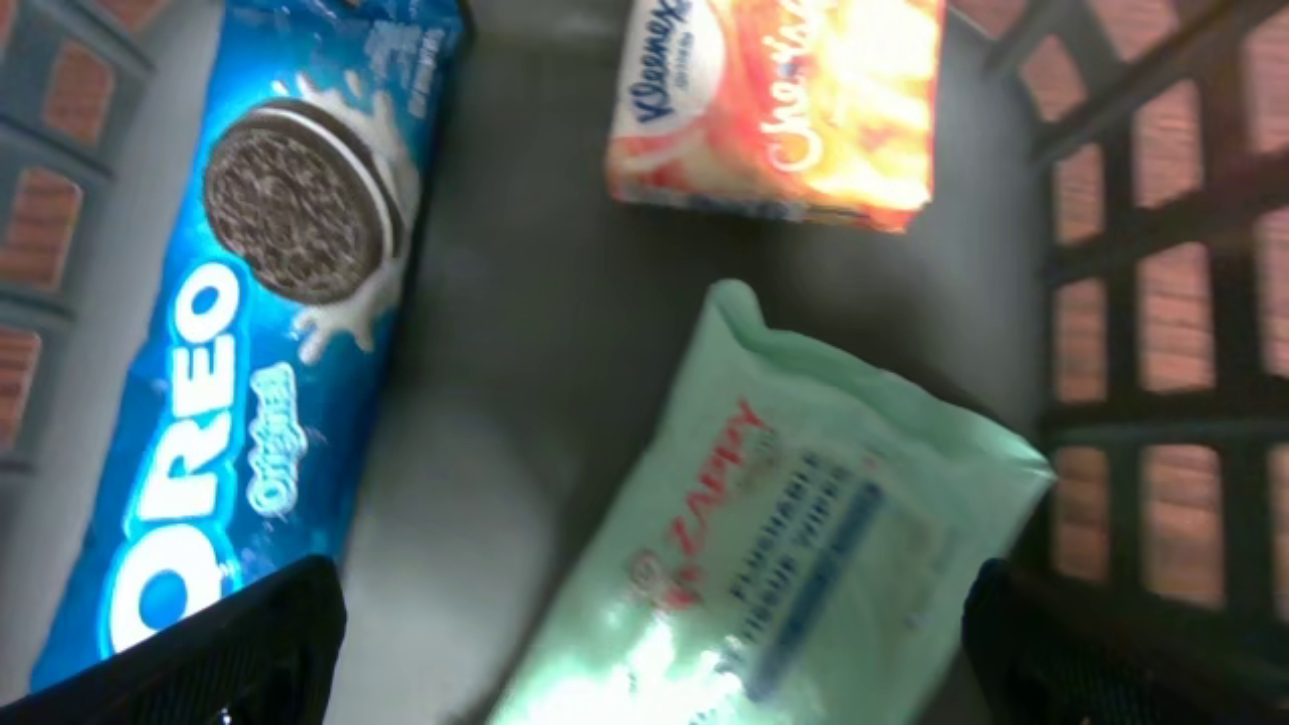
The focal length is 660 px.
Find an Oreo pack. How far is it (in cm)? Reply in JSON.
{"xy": [256, 371], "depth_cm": 14.2}
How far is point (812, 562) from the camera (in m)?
0.13
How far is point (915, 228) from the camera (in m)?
0.16
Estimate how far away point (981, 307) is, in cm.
15.6
